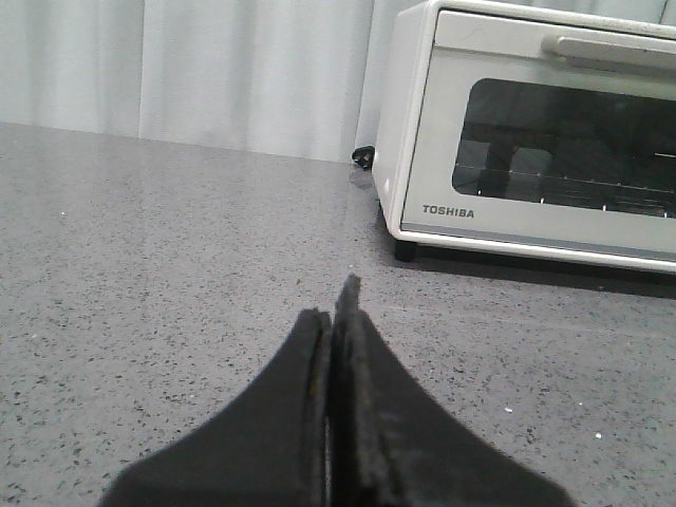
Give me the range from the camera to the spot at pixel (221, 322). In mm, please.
Roughly 315 mm.
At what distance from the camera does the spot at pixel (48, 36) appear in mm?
Roughly 705 mm.
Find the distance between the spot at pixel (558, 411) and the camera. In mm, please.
Roughly 273 mm.
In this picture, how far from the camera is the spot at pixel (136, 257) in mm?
Roughly 388 mm.
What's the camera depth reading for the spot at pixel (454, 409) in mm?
Roughly 264 mm.
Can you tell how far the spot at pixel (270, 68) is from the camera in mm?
Roughly 735 mm.
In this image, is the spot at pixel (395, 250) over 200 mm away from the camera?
Yep.
